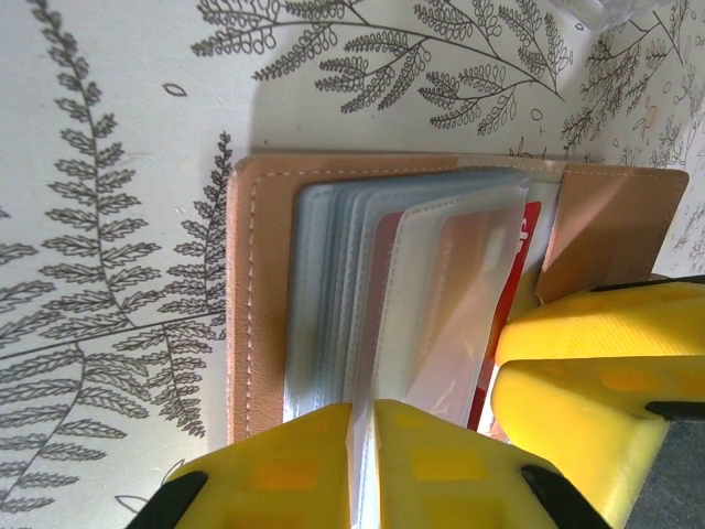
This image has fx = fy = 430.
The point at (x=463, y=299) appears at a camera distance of 10.6 centimeters.
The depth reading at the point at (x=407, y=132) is 9.6 centimeters.
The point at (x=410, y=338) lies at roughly 9.6 centimeters from the camera.
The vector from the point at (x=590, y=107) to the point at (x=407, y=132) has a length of 8.5 centimeters.
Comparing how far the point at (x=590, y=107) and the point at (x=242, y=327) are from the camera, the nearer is the point at (x=242, y=327).
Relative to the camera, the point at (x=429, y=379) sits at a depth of 10.8 centimeters.
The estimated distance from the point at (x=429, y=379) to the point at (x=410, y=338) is 1.8 centimeters.
